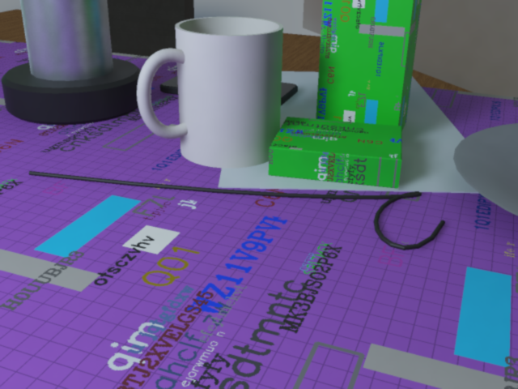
Prompt: Looking at this photo, what's the depth of the mug near (221, 90)?
[A] 0.437 m
[B] 0.709 m
[C] 0.166 m
[D] 0.269 m
Response: A

Prompt: What depth does the camera see the box near (337, 151) at?
[A] 1.181 m
[B] 0.717 m
[C] 0.435 m
[D] 0.264 m
Response: C

Prompt: How long would a straight line from the box near (337, 151) to the mug near (221, 90) be?
[A] 0.395 m
[B] 0.096 m
[C] 0.195 m
Response: B

Prompt: How far is the spot at (130, 57) from where the picture was taken?
[A] 0.802 m
[B] 0.466 m
[C] 0.271 m
Response: A

Prompt: Could you estimate how far the spot at (312, 19) is from the camera?
[A] 11.344 m
[B] 24.774 m
[C] 5.195 m
Response: C

Prompt: Tell which is farther away: the spot at (185, 101) or the spot at (505, 252).
[A] the spot at (185, 101)
[B] the spot at (505, 252)
Response: A

Prompt: Relative to the spot at (401, 263), how far back does the spot at (31, 66) sit?
[A] 0.228 m
[B] 0.475 m
[C] 0.110 m
Response: A

Prompt: What distance separates the spot at (486, 147) from the camera?
[A] 0.305 m
[B] 0.473 m
Response: B

